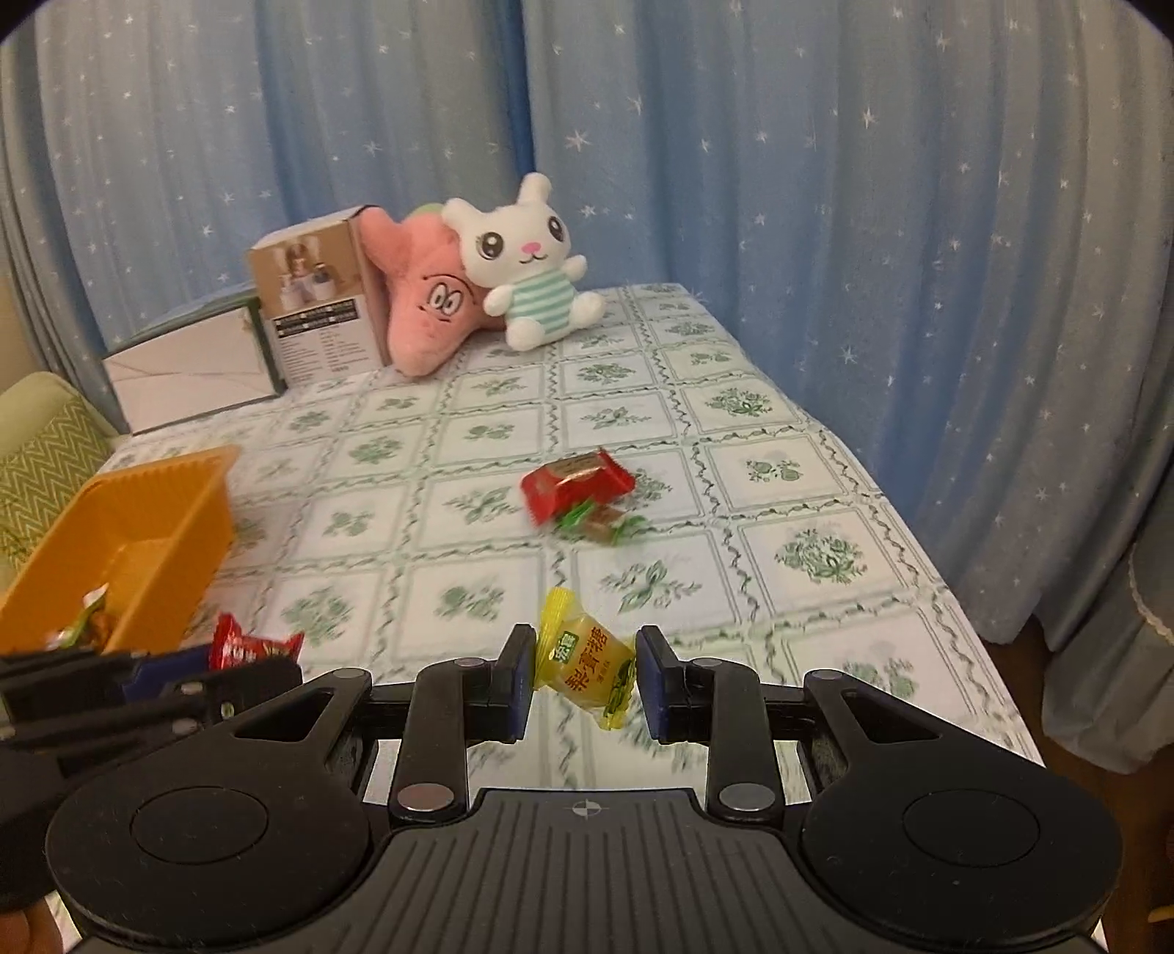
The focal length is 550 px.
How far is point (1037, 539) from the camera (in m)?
0.83
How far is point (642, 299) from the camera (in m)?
0.68
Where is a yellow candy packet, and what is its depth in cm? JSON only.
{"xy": [585, 664], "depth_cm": 13.8}
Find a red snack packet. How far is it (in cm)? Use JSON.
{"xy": [580, 478], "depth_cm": 34.3}
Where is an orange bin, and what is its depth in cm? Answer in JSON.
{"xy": [148, 531], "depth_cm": 38.2}
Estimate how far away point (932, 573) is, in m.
0.28
